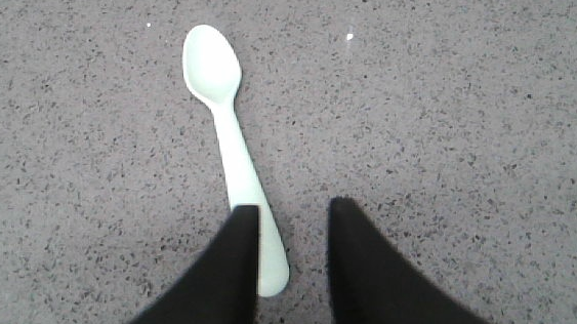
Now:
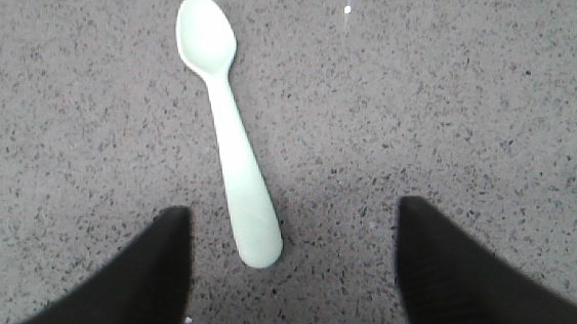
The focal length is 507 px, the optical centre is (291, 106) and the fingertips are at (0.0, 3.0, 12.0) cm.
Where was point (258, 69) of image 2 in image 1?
[263, 96]
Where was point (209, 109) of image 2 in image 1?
[216, 137]
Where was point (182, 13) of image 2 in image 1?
[189, 44]
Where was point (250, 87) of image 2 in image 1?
[255, 115]
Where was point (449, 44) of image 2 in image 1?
[450, 69]
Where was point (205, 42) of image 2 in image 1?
[211, 72]
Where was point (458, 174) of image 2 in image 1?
[463, 199]
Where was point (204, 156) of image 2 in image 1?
[210, 184]
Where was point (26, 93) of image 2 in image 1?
[36, 125]
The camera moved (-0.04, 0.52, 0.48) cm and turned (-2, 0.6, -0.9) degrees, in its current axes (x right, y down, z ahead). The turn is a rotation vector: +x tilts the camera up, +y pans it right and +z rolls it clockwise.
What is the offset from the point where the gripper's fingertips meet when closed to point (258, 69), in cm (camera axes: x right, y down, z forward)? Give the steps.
Same point in image 1: (263, 96)
Lens distortion: small
With the camera's turn undone = (263, 96) rotated by (2, -0.6, 0.9) degrees = (258, 78)
Shift in y = 78 − 69 = 9 px, too small to triangulate
Depth ≈ 30.3 cm
Right of the camera = (x − centre x) × depth / focal length = (258 − 291) × 30.3 / 507 = -2.0 cm
Down from the camera = (y − centre y) × depth / focal length = (69 − 106) × 30.3 / 507 = -2.2 cm
From the fingertips = (right, down, depth) − fingertips = (-2.0, -2.2, 30.3) − (0.0, 3.0, 12.0) = (-2.0, -5.2, 18.3) cm
Is that point where the fingertips would close? no
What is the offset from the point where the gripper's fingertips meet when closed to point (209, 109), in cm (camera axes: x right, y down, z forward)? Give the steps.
Same point in image 1: (216, 137)
Lens distortion: small
With the camera's turn undone = (216, 137) rotated by (2, -0.6, 0.9) degrees = (210, 118)
Shift in y = 118 − 109 = 9 px, too small to triangulate
Depth ≈ 28.9 cm
Right of the camera = (x − centre x) × depth / focal length = (209 − 291) × 28.9 / 507 = -4.7 cm
Down from the camera = (y − centre y) × depth / focal length = (109 − 106) × 28.9 / 507 = 0.2 cm
From the fingertips = (right, down, depth) − fingertips = (-4.7, 0.2, 28.9) − (0.0, 3.0, 12.0) = (-4.7, -2.8, 16.9) cm
Is that point where the fingertips would close? no
